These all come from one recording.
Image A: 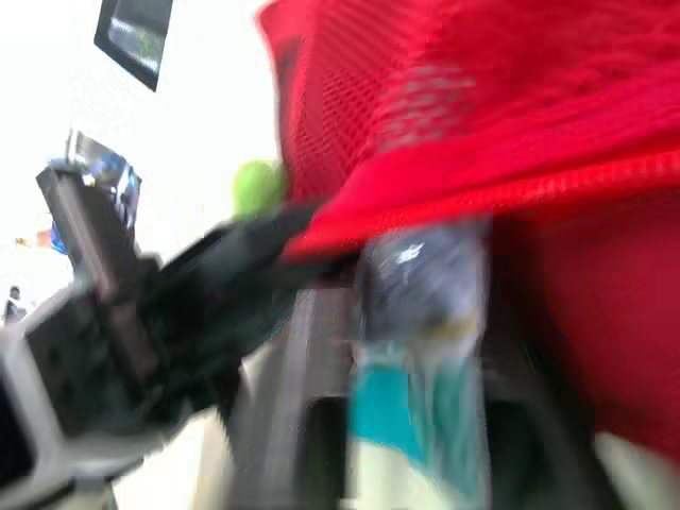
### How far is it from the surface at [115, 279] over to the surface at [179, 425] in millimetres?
I get 50 mm.

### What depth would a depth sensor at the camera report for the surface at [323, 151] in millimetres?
147 mm, roughly.

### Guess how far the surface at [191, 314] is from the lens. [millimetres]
110 mm from the camera.

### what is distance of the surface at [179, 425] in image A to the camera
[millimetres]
Somewhere near 127 mm.

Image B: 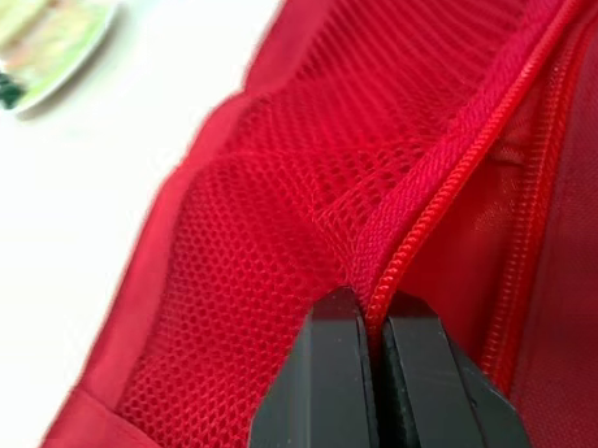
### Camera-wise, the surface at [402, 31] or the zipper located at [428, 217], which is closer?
The zipper located at [428, 217] is closest.

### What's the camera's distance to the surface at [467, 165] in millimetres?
About 92 mm.

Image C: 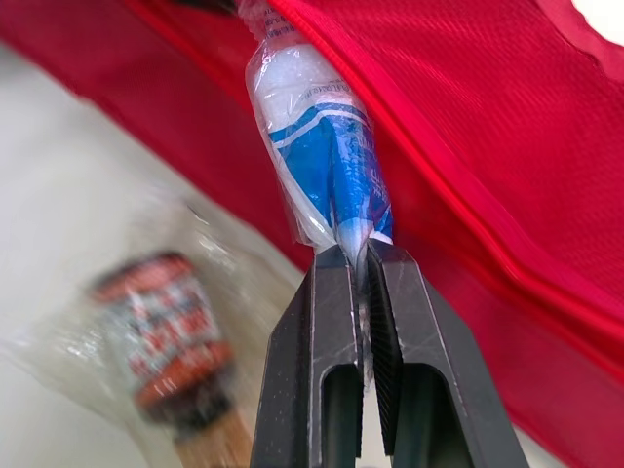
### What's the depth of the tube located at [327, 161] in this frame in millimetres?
99 mm, roughly.

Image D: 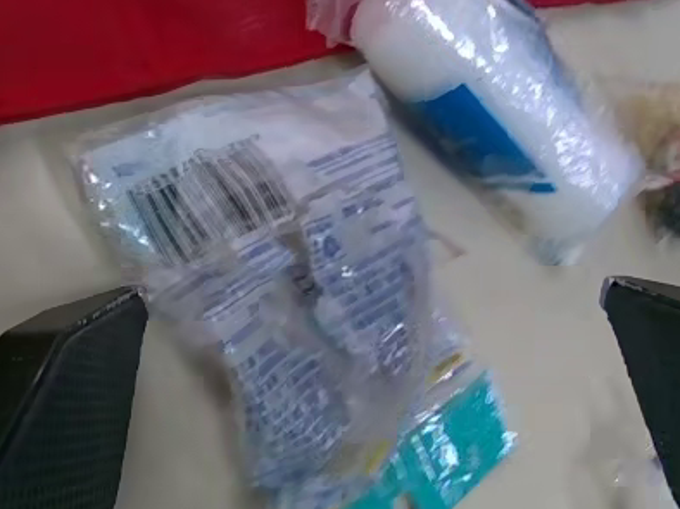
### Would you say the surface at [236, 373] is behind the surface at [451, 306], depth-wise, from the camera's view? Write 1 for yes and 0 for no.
0

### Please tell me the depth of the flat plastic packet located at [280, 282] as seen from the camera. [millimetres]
I'd say 110 mm.

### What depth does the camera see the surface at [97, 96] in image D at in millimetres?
106 mm, roughly.

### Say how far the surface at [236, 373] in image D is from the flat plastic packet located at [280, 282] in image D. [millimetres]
That's roughly 16 mm.

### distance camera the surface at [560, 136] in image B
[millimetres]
Maybe 107 mm.

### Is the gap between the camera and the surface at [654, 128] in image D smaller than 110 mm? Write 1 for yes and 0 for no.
0

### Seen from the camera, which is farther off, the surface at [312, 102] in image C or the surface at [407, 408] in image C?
My answer is the surface at [312, 102] in image C.

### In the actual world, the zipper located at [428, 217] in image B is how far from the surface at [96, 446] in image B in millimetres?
About 94 mm.

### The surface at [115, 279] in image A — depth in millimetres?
About 113 mm.

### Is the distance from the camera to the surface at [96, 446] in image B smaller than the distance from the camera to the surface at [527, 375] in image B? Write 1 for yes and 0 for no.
0

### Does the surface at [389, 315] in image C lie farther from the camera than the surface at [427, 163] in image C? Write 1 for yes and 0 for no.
0

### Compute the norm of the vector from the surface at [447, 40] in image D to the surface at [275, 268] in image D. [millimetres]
Around 67 mm, point to point.

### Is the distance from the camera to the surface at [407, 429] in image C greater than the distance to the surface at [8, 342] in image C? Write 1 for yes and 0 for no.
0

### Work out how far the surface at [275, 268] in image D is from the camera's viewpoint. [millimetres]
That's 109 mm.

